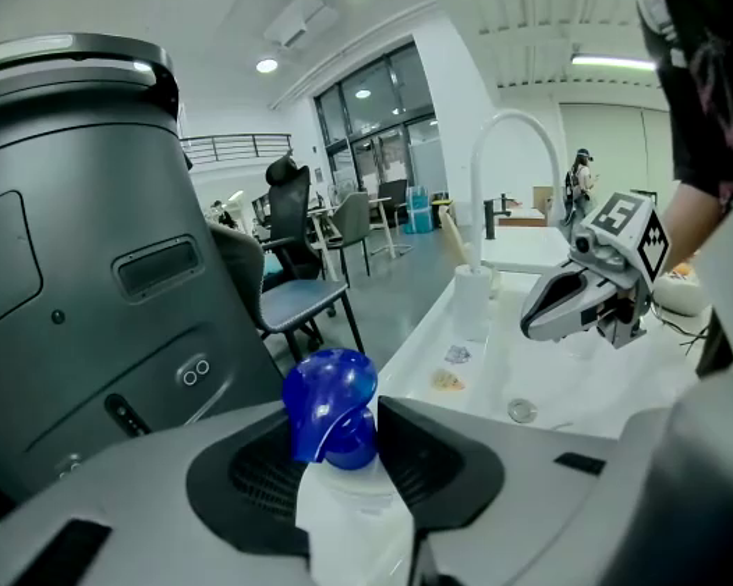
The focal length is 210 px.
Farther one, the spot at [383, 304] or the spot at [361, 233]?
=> The spot at [361, 233].
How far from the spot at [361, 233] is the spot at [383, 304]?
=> 0.69 m.
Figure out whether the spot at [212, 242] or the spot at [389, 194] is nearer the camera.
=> The spot at [212, 242].
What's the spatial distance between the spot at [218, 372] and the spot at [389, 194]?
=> 3.00 m.
